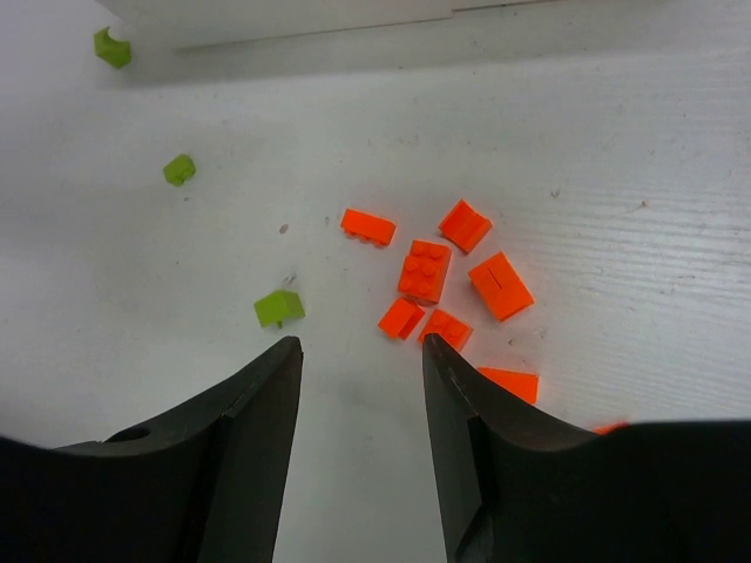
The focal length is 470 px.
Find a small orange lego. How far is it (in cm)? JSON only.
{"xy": [465, 228], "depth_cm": 19.8}
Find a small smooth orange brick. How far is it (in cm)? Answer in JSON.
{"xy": [405, 313], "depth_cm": 19.3}
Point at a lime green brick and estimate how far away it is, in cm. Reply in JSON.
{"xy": [277, 307], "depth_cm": 21.5}
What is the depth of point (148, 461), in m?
0.05
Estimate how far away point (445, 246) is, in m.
0.20
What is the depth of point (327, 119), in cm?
23.7
